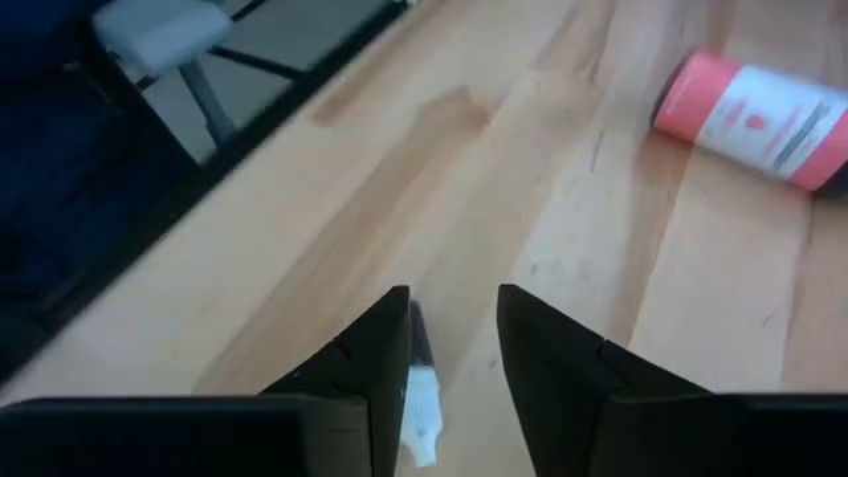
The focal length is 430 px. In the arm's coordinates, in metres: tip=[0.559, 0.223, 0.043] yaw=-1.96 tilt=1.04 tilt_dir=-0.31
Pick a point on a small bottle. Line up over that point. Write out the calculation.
Small bottle: pixel (758, 114)
Spot straight below the gripper: (469, 374)
Gap right in the picture ≈ 0.117 m
Gap up in the picture ≈ 0.085 m
Picture right, in the arm's axes = (cos(yaw), sin(yaw)) = (cos(-1.96), sin(-1.96)) = (-0.379, -0.925)
Picture up, in the arm's axes = (-sin(yaw), cos(yaw)) = (0.925, -0.379)
Move = gap right · picture right + gap up · picture up = 0.117 · (-0.379, -0.925) + 0.085 · (0.925, -0.379) = (0.034, -0.140) m
Goal = tip + move = (0.559, 0.223) + (0.034, -0.140) = (0.593, 0.083) m
Distance to move = √(0.034² + (-0.140)²) = 0.144 m
Already lined up (within 0.02 m)? 0.144 ≥ 0.02, so no
